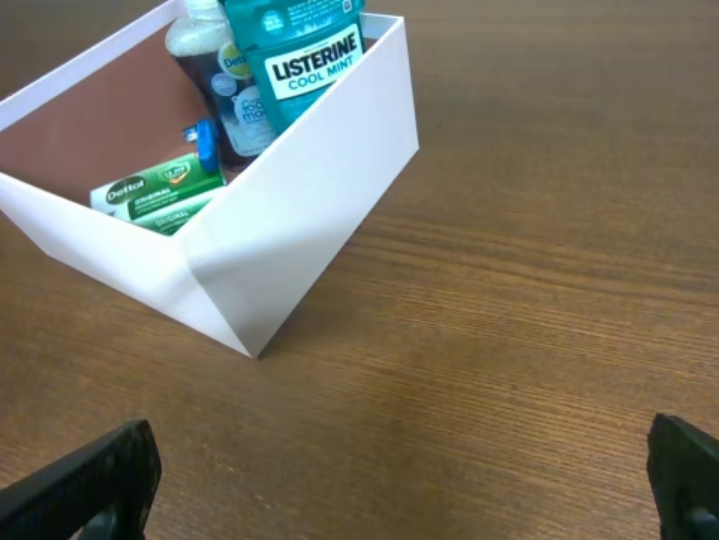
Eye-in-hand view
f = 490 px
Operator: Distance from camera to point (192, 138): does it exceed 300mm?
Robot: Yes
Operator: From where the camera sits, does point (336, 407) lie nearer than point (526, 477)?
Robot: No
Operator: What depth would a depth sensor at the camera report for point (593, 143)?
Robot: Around 321mm
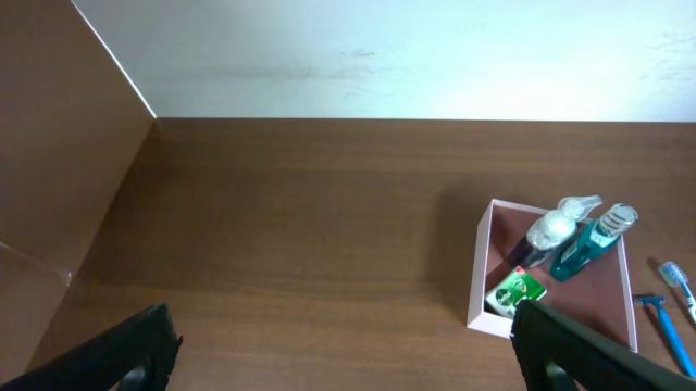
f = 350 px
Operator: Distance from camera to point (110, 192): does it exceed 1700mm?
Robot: No
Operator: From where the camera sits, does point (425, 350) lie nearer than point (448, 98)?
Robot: Yes
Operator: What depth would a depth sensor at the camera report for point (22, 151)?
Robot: Around 538mm
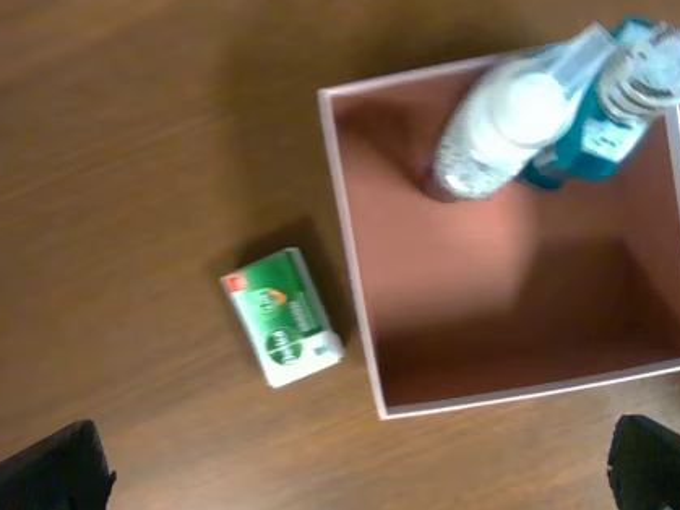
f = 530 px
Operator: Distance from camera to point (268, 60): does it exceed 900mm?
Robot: No
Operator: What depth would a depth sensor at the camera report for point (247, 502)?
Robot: Around 413mm
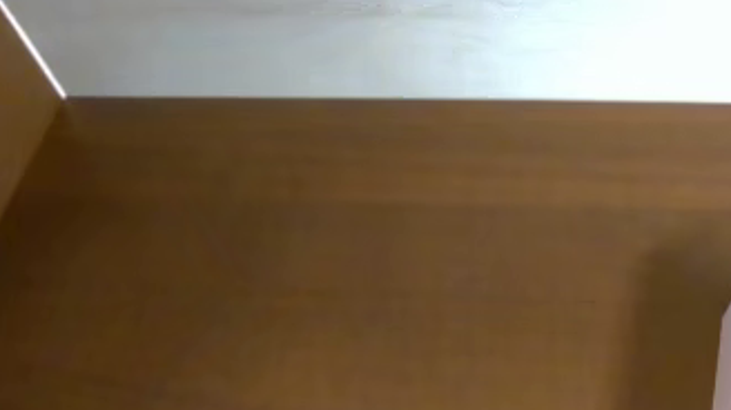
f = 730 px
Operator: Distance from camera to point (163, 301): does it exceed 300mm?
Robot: Yes
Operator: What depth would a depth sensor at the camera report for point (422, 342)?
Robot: Around 651mm
